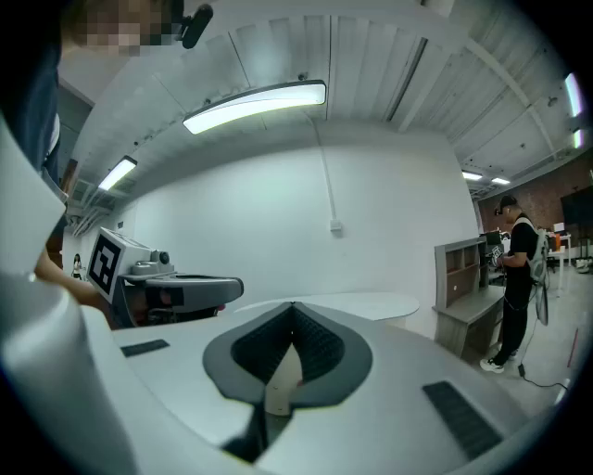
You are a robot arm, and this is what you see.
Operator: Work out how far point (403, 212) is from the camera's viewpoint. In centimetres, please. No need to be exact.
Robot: 109 cm
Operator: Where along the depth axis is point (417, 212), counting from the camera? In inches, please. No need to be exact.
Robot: 42 in
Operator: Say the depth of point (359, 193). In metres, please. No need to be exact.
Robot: 1.15 m
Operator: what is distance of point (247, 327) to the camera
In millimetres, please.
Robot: 69 mm
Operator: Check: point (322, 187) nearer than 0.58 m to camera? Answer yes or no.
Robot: no
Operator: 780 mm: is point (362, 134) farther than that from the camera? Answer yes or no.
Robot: yes
